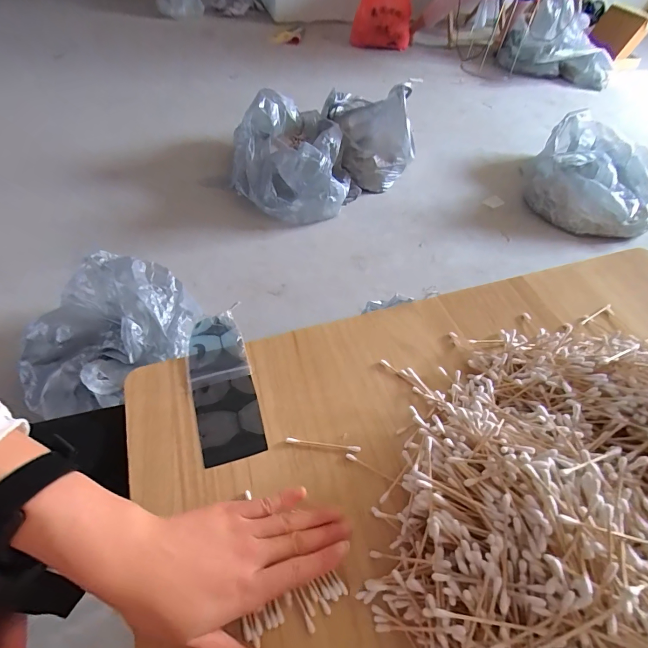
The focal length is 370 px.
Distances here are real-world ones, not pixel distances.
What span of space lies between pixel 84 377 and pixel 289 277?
65.0 cm

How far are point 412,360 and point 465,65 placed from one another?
8.586ft

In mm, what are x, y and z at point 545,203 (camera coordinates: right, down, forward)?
(864, -470, 1441)

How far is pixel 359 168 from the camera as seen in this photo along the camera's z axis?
4.801 feet

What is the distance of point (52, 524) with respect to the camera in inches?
8.99

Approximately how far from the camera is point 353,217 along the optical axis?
56.05 inches

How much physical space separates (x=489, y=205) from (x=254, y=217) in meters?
0.932

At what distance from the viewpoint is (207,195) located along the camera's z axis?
1.429m

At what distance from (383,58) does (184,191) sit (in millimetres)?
1519

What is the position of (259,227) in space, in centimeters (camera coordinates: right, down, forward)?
(-23.7, -35.4, 135.9)

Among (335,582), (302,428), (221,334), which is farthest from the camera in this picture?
(221,334)

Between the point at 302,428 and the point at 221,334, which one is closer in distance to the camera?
the point at 302,428

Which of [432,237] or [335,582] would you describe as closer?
[335,582]

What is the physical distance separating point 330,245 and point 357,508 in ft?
3.518

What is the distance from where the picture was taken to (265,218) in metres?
1.361

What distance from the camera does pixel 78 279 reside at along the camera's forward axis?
2.805 feet

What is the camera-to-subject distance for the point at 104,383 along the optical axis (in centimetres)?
73.9

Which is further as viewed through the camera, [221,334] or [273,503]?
[221,334]

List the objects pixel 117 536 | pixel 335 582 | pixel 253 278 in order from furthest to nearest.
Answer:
pixel 253 278 → pixel 335 582 → pixel 117 536

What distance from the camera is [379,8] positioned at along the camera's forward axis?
7.363ft

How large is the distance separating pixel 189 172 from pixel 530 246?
4.406 feet

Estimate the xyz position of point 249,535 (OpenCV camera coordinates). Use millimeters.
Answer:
(-57, 163, 284)

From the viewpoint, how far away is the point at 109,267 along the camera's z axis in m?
0.878
